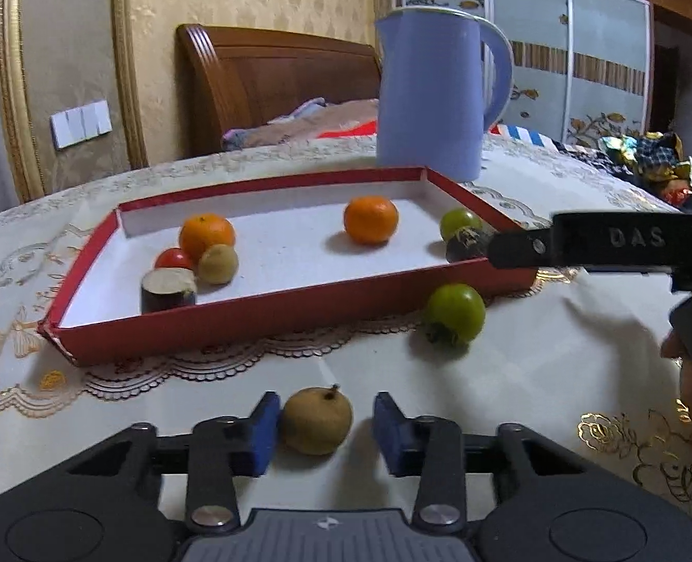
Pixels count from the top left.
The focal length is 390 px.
Measured from the camera, the spot at pixel [64, 98] is 27.2 inches away.
Measured from the camera, the spot at pixel [108, 200] is 17.9 inches away.
Measured from the camera, the spot at pixel [443, 55] is 16.3 inches away.
Measured from the camera, the spot at pixel [77, 24] is 25.2 inches away.
Measured from the camera, the spot at pixel [614, 119] is 104.6 inches away.
